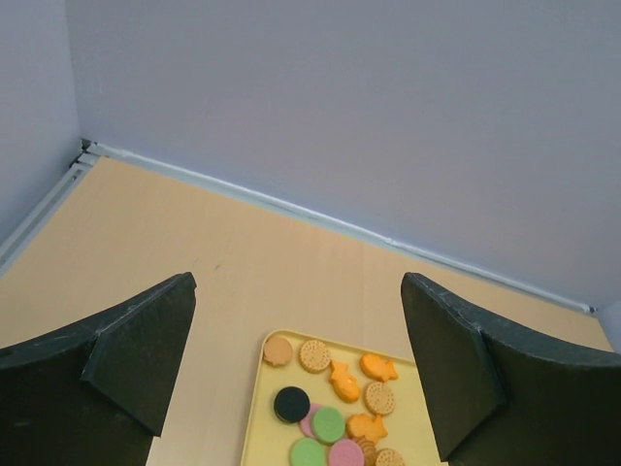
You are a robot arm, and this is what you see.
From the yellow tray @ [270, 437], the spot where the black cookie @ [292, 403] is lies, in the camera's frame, 0.03 metres to the right, 0.03 metres up and 0.02 metres forward.
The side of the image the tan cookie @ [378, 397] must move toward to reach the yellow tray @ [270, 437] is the left.
